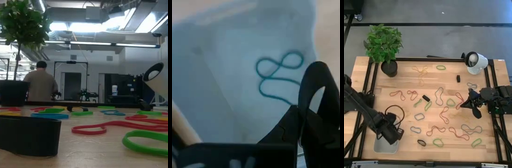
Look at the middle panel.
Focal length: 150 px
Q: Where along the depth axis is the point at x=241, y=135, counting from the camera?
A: 10.0 inches.
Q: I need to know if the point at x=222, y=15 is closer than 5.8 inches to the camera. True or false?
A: False.
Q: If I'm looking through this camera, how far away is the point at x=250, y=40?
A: 7.6 inches.
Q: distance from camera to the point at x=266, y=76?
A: 8.3 inches.
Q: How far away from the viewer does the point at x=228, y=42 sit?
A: 7.8 inches.
